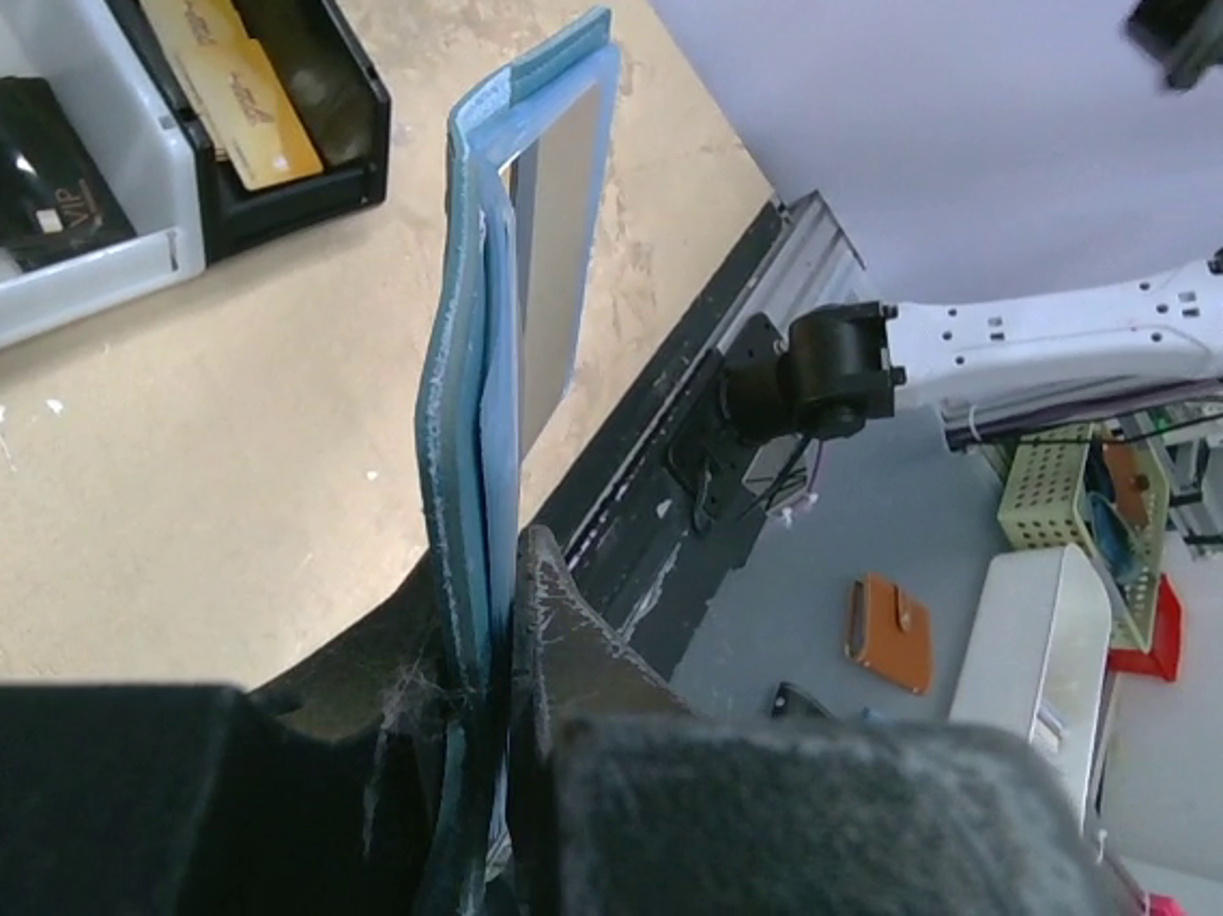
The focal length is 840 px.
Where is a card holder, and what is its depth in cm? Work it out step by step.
Position in the image: (886, 624)
Endpoints: (888, 581), (888, 678)
Size in the image = 678 − 581 = 97 px
Actual size ≈ 8.1 cm
Distance from the camera = focal length × actual size / size in the image = 840 × 8.1 / 97 = 70.1 cm
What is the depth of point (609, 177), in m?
0.675
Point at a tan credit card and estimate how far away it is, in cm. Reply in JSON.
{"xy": [237, 87], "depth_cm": 47.5}
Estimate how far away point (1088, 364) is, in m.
0.523
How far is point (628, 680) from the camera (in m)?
0.081
